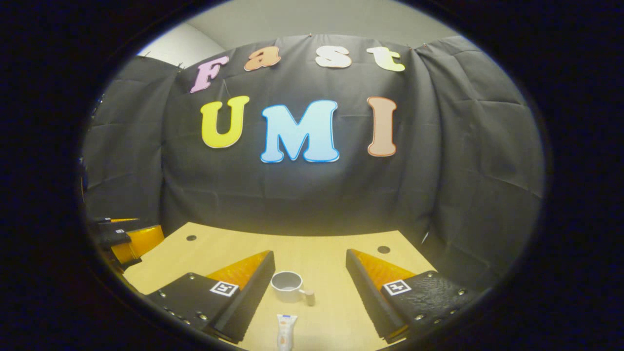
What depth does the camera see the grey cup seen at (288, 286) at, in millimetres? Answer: About 359 mm
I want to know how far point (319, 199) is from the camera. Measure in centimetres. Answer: About 74.1 cm
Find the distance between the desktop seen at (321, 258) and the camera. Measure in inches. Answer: About 21.5 in
